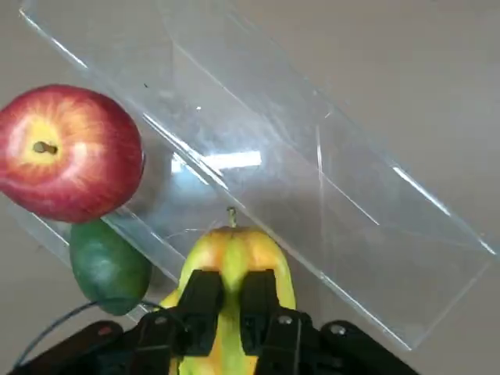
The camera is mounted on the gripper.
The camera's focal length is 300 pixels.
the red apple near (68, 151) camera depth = 15.4 centimetres
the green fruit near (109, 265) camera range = 23.4 centimetres
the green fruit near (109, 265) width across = 5.2 centimetres
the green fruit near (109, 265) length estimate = 7.8 centimetres
